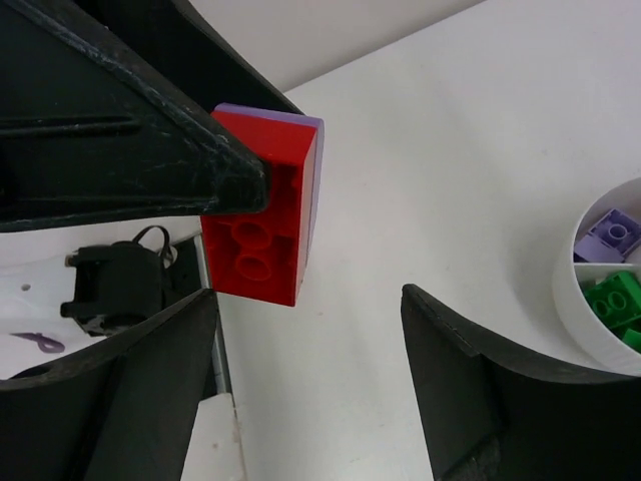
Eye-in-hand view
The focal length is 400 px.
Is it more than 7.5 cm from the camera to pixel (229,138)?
yep

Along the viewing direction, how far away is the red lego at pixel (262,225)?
Its depth is about 11.9 cm.

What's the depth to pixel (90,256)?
Looks like 35.5 cm.

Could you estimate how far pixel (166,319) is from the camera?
The camera is 10.8 cm from pixel (166,319).

